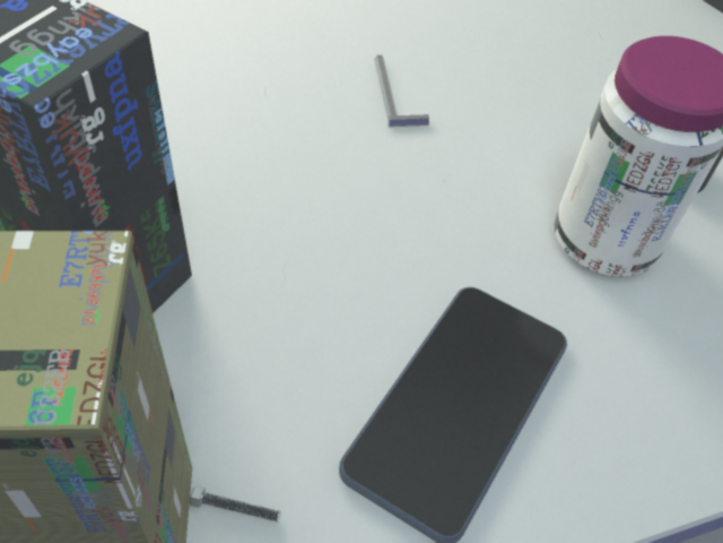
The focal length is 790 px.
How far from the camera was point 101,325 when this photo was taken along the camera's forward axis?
0.233 m

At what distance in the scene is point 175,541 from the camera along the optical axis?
1.136 feet

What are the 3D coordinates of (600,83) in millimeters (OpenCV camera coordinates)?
(188, -148, 617)

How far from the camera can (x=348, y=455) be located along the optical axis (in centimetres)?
40.3

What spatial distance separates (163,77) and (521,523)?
1.328 feet

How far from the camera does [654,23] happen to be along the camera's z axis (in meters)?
0.672

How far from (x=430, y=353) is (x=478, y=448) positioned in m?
0.061

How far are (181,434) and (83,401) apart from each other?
15.1 cm

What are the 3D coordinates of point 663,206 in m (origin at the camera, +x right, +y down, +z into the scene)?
(0.169, -0.036, 0.439)

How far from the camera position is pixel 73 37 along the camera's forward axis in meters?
0.334

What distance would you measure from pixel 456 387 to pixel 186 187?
22.5 centimetres

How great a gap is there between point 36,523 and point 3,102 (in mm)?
165

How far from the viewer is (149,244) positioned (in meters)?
0.420

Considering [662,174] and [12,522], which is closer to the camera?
[12,522]

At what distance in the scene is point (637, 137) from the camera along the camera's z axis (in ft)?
1.344

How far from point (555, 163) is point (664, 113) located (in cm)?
16.3

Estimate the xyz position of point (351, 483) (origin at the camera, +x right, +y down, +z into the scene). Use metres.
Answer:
(-0.005, 0.106, 0.395)

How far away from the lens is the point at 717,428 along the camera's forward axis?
43.4 centimetres

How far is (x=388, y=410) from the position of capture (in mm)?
420
